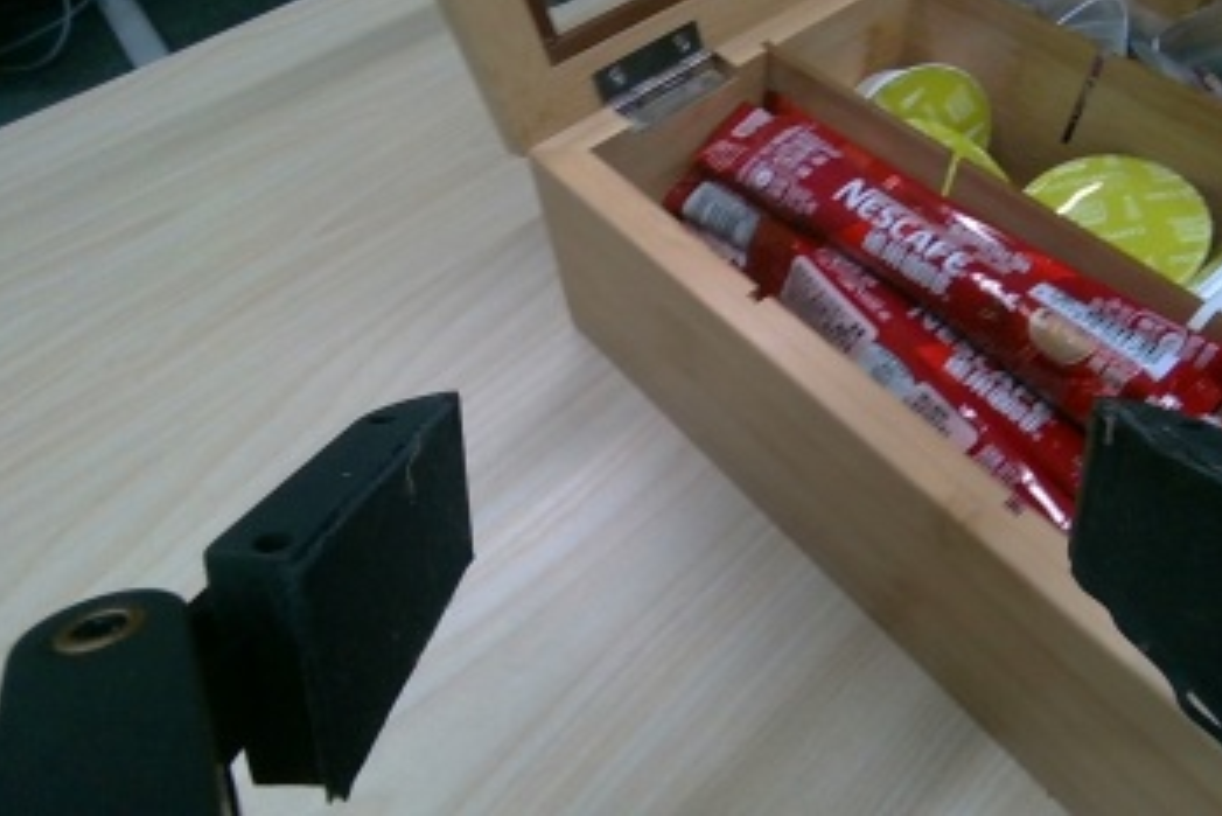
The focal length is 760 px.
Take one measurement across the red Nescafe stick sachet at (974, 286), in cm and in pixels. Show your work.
Actual span ≈ 14.5 cm
Edges: (709, 143), (1208, 412)
Span in pixels = √((1208 − 709)² + (412 − 143)²) = 567 px
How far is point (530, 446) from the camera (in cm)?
23.9
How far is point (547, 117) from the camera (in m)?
0.205
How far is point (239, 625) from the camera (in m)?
0.063
